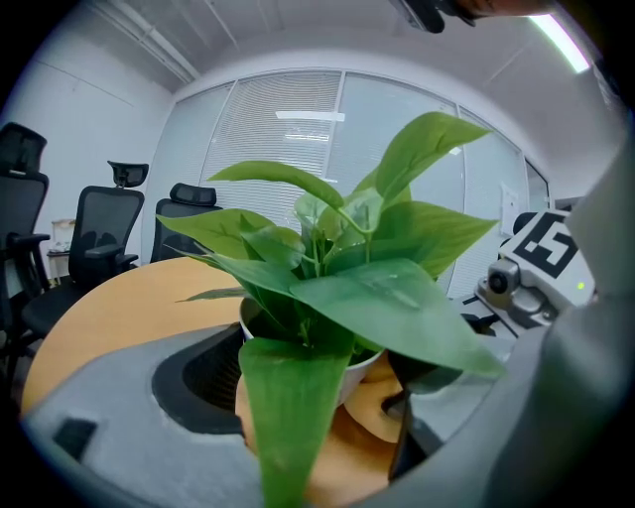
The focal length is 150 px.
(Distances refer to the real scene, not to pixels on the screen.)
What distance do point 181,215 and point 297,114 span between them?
1.19 metres

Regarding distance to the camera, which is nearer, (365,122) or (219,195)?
(365,122)

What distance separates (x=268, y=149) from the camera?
3.290 ft

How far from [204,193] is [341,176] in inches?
41.32

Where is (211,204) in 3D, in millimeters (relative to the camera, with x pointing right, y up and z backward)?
(-829, 361, -986)

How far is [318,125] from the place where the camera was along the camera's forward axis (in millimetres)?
948

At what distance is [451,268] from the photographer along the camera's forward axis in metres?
0.92

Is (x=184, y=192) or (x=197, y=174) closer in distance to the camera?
(x=184, y=192)

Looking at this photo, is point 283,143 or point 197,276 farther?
point 283,143

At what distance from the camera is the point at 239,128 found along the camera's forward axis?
1.01 m

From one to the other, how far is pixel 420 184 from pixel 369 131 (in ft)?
1.78

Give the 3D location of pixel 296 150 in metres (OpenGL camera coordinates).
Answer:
(-0.170, 0.753, -0.983)

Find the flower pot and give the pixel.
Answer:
[361, 374]

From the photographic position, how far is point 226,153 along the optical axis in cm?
103.7

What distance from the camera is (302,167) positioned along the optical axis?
0.99 m

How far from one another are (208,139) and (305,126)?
95.6cm

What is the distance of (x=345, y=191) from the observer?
0.98m

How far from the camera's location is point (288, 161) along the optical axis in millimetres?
996
